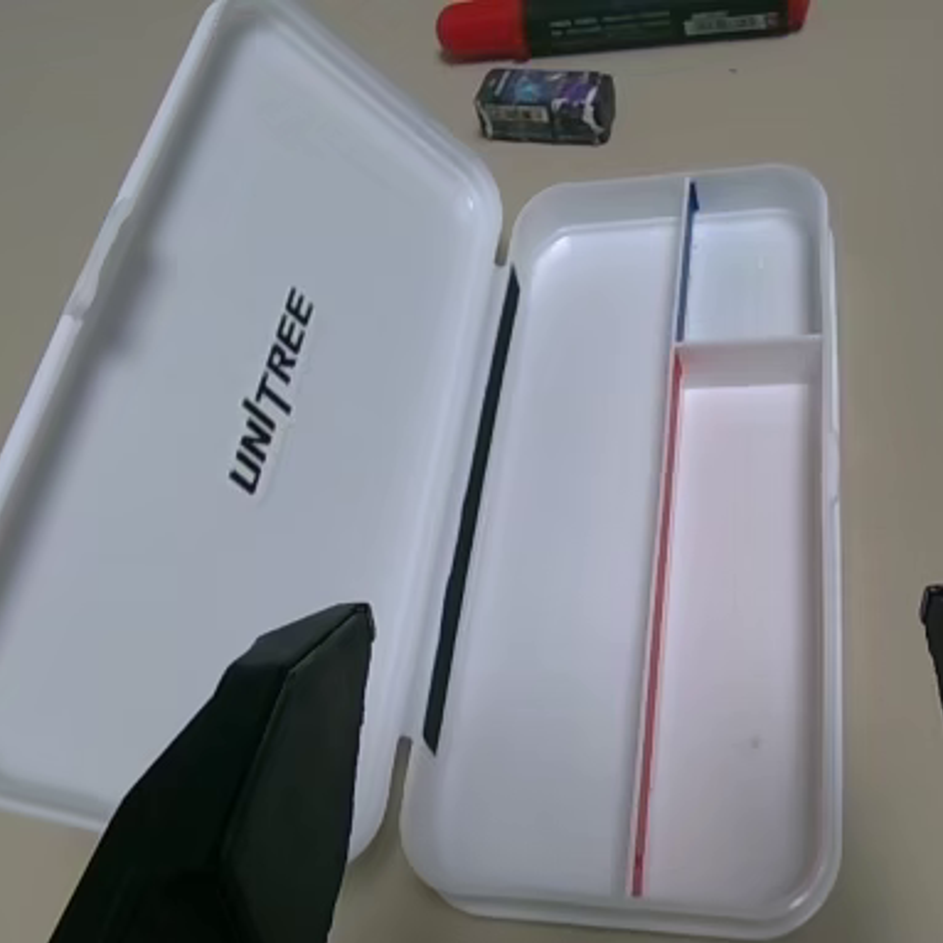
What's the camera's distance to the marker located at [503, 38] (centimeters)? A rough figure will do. It's about 34 centimeters away.
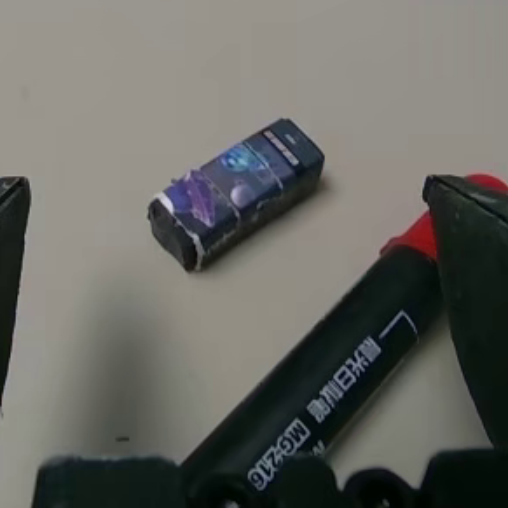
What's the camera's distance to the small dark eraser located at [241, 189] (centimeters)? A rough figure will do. It's about 16 centimeters away.
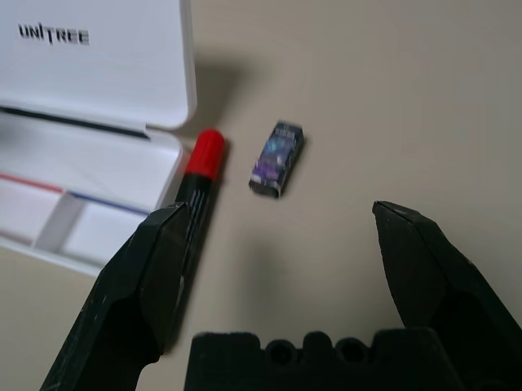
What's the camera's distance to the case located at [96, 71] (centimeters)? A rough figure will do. It's about 20 centimeters away.
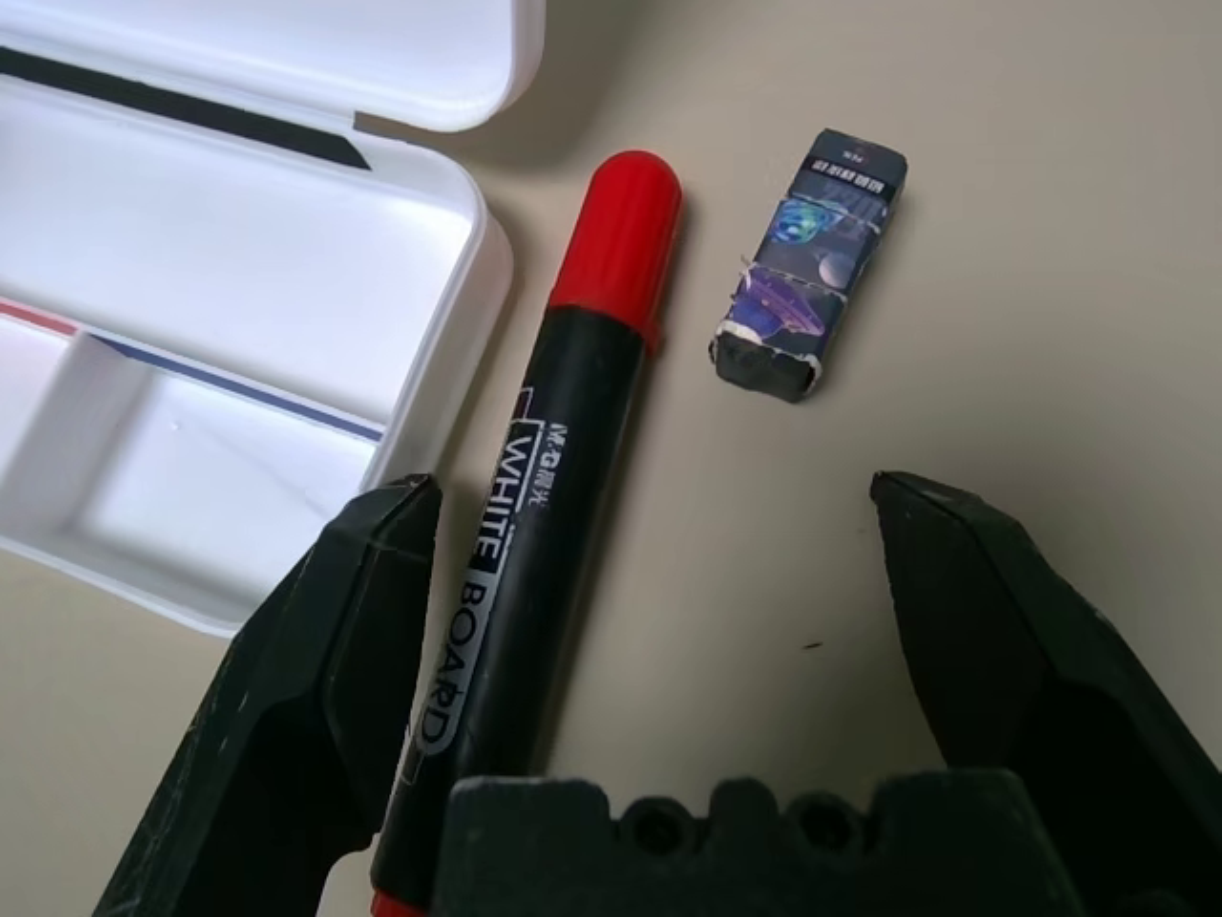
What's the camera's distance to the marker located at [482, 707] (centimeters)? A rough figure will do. It's about 11 centimeters away.
